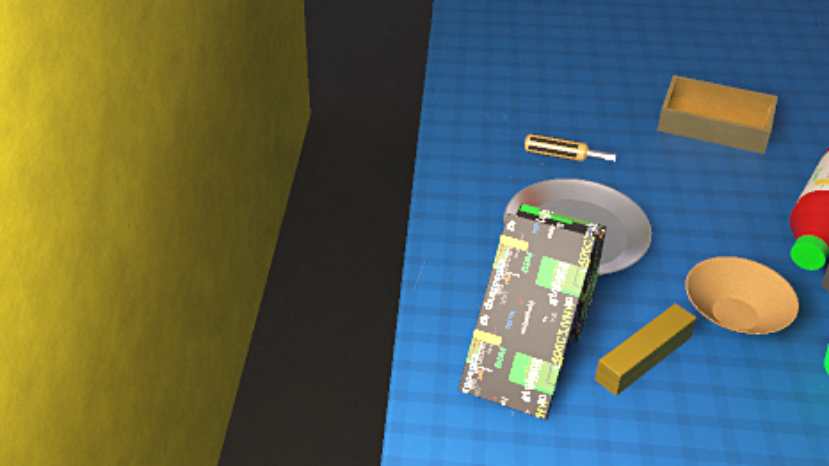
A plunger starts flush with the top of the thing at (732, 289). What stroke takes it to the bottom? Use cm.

2.6

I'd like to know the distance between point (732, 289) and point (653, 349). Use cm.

13.1

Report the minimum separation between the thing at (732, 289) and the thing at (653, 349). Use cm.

0.6

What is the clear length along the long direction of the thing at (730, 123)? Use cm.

10.6

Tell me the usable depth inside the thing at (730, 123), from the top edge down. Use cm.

2.5

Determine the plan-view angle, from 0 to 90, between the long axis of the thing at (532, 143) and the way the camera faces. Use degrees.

75

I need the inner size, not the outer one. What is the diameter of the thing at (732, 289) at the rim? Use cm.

9.2

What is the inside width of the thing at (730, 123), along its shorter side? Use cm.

6.5

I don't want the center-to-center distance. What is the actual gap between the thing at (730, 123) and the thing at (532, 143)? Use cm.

8.4

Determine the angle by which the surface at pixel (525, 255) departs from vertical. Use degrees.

45

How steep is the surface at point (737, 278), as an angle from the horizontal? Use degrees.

43

